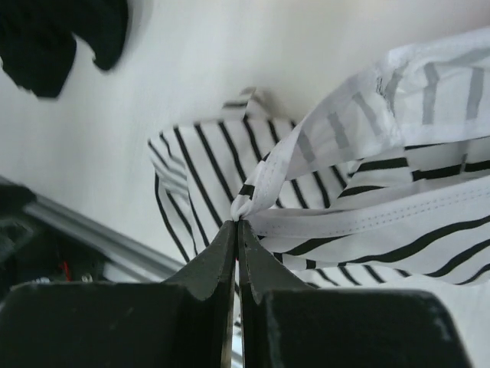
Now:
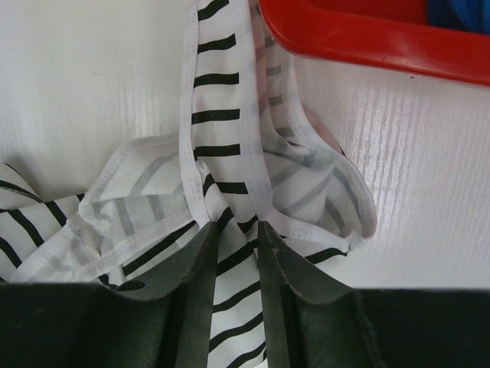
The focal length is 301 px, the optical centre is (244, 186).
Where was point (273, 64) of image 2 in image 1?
out of view
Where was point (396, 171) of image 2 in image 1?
out of view
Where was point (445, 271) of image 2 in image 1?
out of view
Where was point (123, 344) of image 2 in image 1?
on the gripper
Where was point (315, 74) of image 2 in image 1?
out of view
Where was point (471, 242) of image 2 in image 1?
out of view
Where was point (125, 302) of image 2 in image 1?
on the gripper
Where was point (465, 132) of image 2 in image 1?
out of view
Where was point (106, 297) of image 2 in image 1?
on the gripper
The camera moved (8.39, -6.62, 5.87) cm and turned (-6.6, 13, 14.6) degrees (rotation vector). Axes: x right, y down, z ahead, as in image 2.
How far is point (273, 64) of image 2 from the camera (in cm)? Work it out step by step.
In image 1: out of view, so can't triangulate
Depth by eye: about 16.6 cm
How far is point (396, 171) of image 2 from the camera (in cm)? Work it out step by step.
In image 1: out of view, so can't triangulate
Depth by eye: about 17.7 cm
